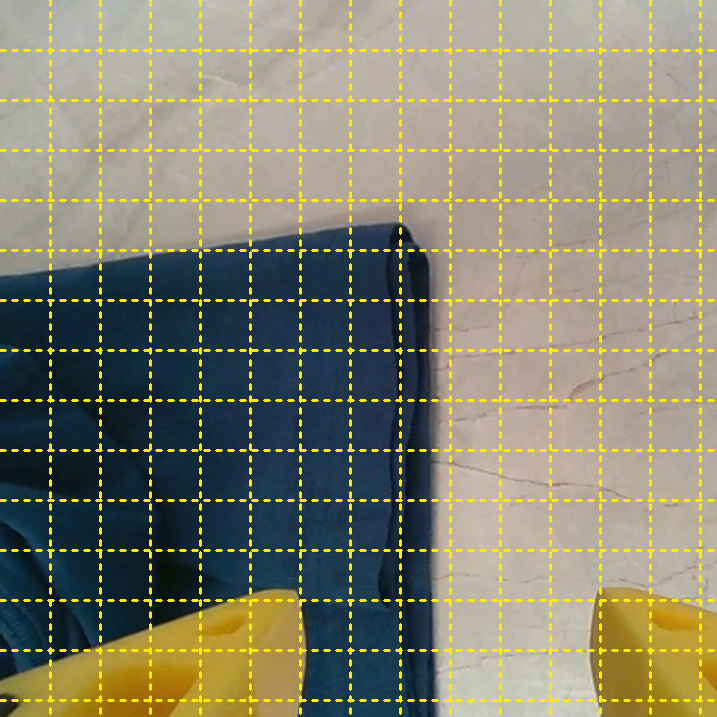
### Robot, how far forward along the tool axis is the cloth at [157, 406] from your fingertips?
approx. 11.5 cm

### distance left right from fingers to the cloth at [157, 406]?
left: 9.0 cm

